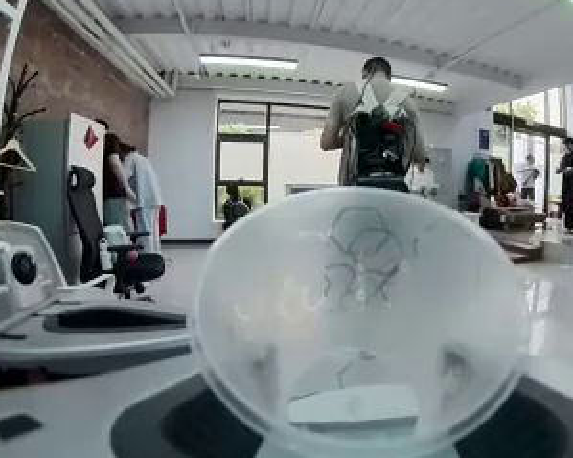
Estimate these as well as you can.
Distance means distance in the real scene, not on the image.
What's the as-the-crow-flies distance from the point at 112,29 to the point at 223,133? Round it.
around 9 feet
When you look at this photo, can you tell me which of the two, the point at 112,29 or the point at 533,102, is positioned farther away from the camera that took it?
the point at 533,102
Tell me how far into the scene the point at 322,2 sits, measured from the camera. Round it.
around 8 feet
Could you estimate how far the point at 518,194 is from the camera? Round it.
around 16 feet
